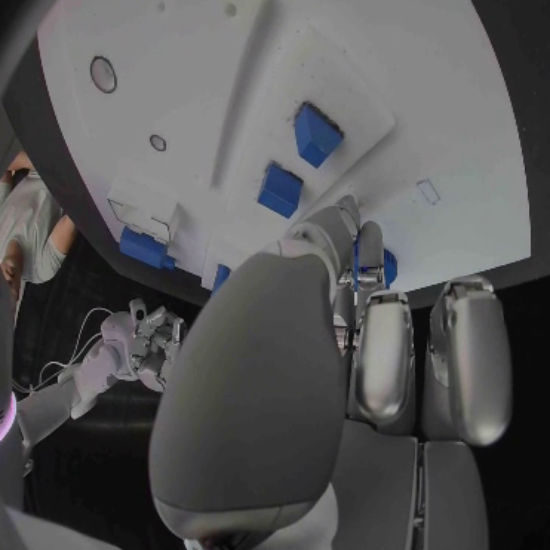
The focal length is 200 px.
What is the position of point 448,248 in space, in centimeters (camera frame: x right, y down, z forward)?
(13.7, -2.1, 12.1)

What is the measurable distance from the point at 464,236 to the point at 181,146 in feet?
0.657

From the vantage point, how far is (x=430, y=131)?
0.219 feet

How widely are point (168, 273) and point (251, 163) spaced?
1.181 feet

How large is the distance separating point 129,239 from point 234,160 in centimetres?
17.6

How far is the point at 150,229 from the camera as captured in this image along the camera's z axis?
7.73 inches

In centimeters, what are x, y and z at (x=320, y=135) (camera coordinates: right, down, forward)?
(1.8, -4.8, 7.6)

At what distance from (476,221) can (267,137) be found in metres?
0.142

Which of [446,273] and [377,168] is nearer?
[377,168]

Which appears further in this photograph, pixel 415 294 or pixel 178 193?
pixel 415 294

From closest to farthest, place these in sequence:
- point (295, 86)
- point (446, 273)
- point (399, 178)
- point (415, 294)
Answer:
1. point (295, 86)
2. point (399, 178)
3. point (446, 273)
4. point (415, 294)

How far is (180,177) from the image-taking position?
0.440 feet

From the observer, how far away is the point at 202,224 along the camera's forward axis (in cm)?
19.9

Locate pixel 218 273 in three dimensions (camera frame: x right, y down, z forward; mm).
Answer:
(-67, -2, 237)

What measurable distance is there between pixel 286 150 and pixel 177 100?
2.41 inches

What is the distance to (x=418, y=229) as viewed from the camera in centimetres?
12.0

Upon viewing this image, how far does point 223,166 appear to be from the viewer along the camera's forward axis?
130 millimetres

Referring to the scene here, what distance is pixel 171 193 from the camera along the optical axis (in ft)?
0.545

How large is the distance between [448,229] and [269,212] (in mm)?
133

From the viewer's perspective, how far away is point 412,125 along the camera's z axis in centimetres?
6.9

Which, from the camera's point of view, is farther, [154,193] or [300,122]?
[154,193]

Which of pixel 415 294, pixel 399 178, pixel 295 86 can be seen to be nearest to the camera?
pixel 295 86

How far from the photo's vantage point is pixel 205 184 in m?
0.136
